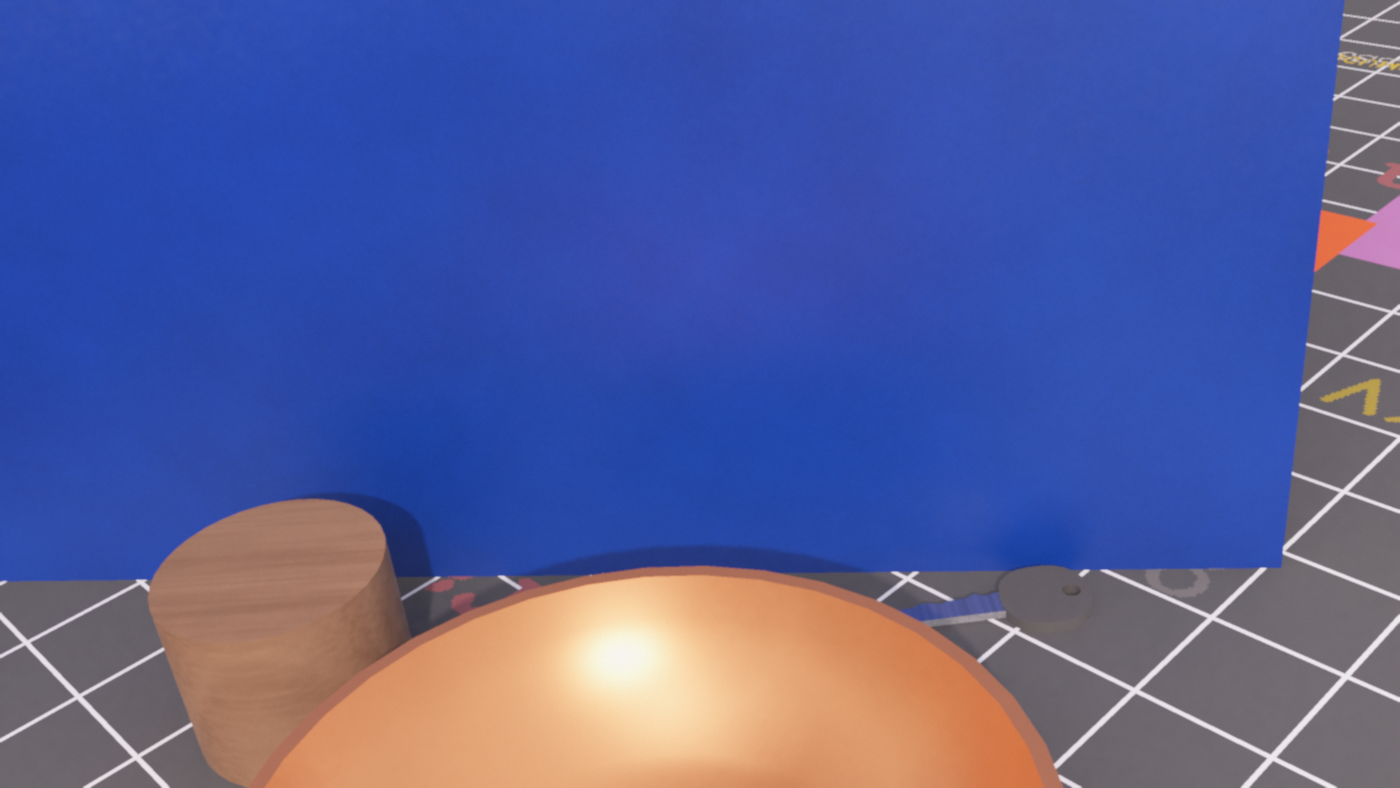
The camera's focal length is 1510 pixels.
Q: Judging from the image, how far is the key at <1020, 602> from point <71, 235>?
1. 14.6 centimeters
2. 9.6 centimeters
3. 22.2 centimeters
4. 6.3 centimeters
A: 3
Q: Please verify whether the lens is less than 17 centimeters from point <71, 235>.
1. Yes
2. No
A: 2
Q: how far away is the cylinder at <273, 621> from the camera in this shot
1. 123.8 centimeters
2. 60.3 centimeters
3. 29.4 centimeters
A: 3
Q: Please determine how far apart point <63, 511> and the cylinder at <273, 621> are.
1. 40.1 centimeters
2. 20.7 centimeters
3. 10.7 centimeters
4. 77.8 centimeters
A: 3
